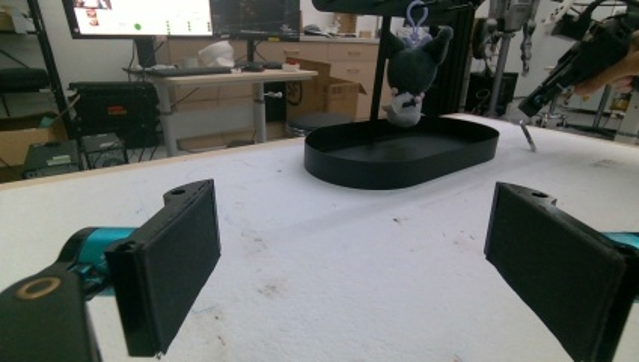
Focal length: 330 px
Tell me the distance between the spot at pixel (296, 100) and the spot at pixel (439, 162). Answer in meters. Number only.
2.05
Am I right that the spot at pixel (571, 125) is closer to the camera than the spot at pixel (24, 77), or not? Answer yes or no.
No.
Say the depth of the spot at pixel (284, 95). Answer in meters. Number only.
2.37
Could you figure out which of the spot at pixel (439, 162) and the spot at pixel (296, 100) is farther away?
spot at pixel (296, 100)
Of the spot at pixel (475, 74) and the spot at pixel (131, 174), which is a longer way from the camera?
spot at pixel (475, 74)
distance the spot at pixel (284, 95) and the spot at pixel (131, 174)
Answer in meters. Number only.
2.05
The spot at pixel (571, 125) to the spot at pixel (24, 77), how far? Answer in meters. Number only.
4.19
